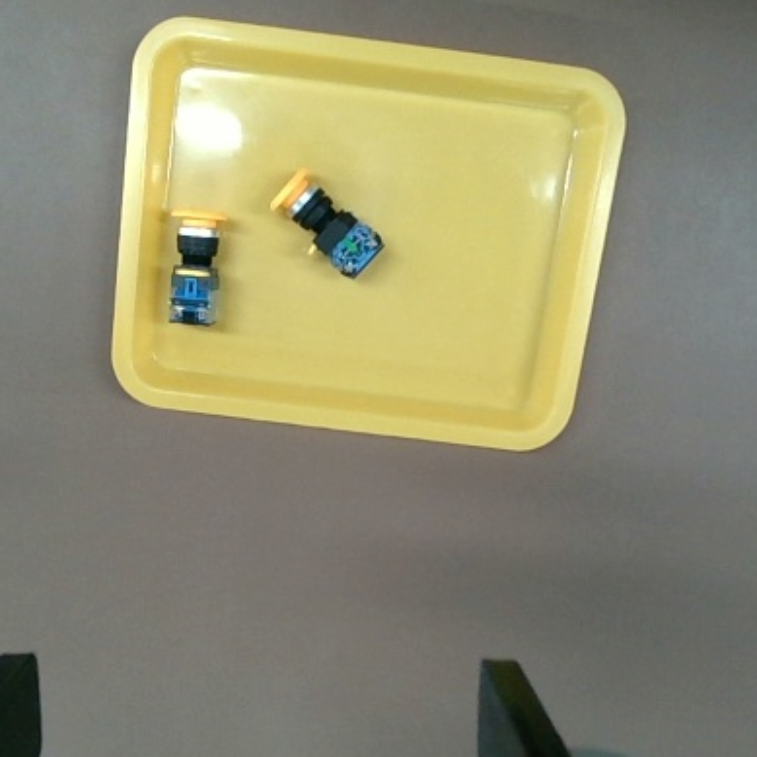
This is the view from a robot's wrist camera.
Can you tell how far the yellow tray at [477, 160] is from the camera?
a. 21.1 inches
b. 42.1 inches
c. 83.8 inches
a
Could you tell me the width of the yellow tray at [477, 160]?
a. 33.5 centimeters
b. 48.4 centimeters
a
